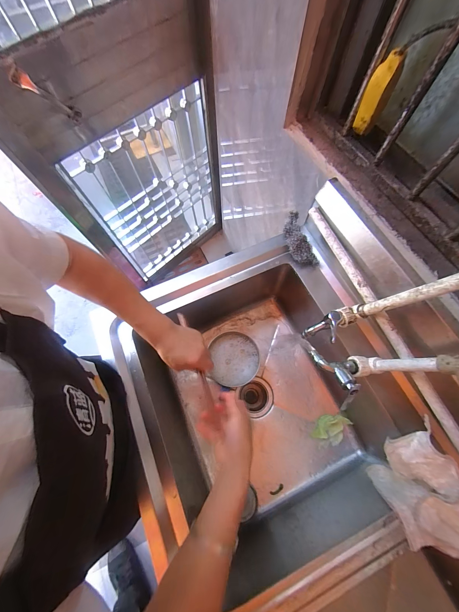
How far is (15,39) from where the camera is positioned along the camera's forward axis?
47.3cm

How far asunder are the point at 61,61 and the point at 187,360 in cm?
75.2

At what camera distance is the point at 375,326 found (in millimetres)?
493

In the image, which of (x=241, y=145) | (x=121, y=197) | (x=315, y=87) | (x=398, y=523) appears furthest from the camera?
(x=241, y=145)

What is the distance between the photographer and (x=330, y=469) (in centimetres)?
59.5

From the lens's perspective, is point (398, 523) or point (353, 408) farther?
point (353, 408)

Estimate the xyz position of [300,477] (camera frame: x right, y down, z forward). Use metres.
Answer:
(0.184, 0.447, 0.599)

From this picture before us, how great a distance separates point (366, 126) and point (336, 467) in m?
0.79

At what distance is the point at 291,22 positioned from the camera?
41.3cm

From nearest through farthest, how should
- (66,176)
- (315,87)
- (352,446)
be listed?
(315,87) → (352,446) → (66,176)

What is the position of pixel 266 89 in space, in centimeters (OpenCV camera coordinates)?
(13.4, -78.0, 82.3)

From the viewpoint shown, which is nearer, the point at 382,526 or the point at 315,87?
the point at 382,526

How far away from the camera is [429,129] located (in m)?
0.43

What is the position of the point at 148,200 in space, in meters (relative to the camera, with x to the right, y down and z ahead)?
(-0.345, -0.451, 0.975)

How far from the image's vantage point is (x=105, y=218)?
89.9 cm

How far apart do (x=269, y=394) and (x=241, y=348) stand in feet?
0.53

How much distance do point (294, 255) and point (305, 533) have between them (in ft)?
1.87

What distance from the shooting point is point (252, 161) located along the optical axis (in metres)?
1.11

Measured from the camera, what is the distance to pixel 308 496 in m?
0.56

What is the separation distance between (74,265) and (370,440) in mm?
767

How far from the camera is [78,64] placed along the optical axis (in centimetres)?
54.5

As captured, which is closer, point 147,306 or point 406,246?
point 147,306

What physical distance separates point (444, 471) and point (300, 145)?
696 mm
